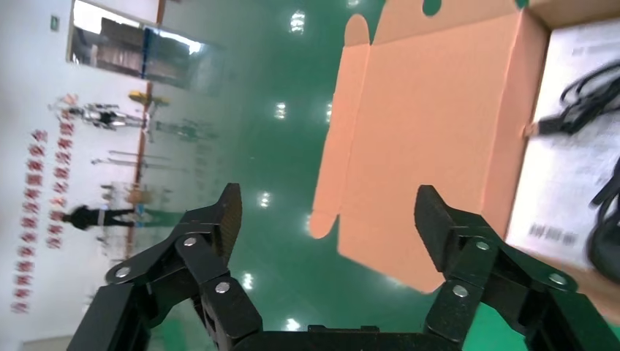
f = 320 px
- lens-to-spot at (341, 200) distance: 454 mm
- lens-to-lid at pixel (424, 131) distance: 346 mm
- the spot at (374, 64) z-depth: 415 mm
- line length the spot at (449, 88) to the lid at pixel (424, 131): 50 mm
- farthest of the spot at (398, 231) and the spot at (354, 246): the spot at (354, 246)
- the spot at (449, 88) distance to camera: 329 mm
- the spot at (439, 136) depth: 331 mm
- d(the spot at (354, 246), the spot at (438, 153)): 170 mm
